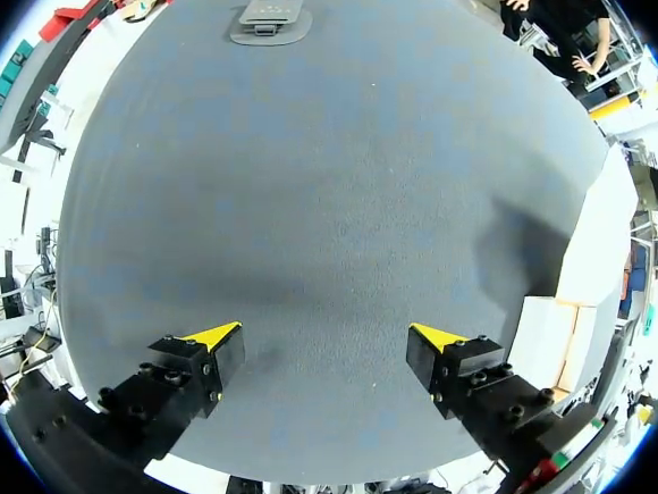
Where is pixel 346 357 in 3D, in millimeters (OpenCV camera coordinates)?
(13, 83, 167)

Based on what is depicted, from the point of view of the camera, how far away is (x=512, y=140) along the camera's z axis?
0.192 meters

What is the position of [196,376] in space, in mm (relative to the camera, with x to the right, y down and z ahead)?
(-44, 43, 62)

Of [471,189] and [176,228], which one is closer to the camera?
[176,228]

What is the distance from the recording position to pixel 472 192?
18.2cm

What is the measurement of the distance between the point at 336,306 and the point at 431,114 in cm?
18.4

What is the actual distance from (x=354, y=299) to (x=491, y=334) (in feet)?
0.491

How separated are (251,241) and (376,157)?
0.111 meters

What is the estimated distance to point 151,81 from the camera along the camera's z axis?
147mm

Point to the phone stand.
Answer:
(271,14)

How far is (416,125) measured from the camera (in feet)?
0.579

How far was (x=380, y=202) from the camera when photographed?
171 millimetres

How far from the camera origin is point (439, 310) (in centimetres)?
17.6

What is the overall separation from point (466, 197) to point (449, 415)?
17.5 centimetres

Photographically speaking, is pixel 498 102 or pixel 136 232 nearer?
pixel 136 232

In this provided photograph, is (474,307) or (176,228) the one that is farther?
(474,307)

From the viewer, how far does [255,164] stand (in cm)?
16.1

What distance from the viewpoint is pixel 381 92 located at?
17.4 cm
